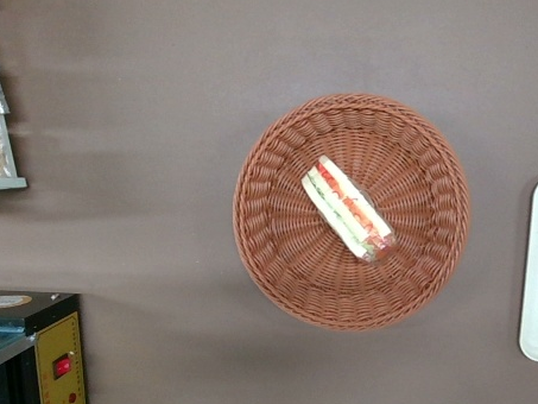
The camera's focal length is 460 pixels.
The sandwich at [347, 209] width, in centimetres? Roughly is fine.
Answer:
That'd be about 5 centimetres.
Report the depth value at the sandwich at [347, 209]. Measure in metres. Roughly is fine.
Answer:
Approximately 0.53 metres.
